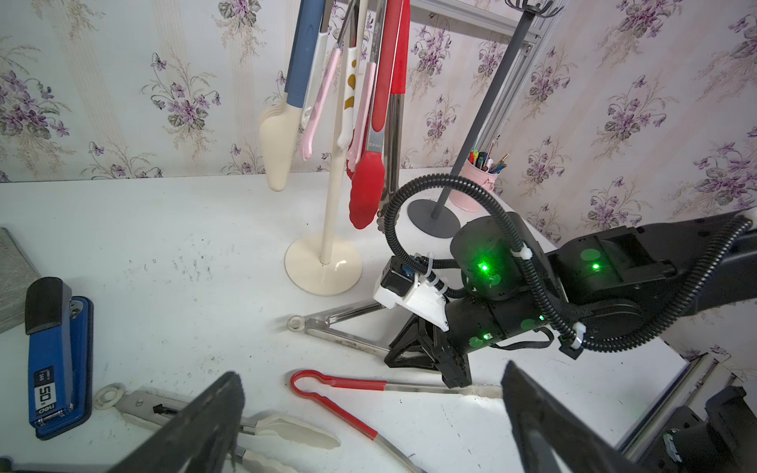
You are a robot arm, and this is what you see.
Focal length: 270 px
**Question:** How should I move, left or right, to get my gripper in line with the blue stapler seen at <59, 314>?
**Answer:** Going by the photo, left.

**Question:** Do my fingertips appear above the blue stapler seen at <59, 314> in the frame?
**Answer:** No.

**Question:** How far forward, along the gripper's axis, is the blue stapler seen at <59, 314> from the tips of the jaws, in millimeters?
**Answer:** 157 millimeters from the fingertips.

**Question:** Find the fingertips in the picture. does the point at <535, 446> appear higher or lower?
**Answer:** In the picture, the point at <535, 446> appears lower than the fingertips.

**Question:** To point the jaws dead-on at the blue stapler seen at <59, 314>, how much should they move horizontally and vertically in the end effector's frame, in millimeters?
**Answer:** It's 341 millimeters to the left and 115 millimeters down in the gripper's frame.

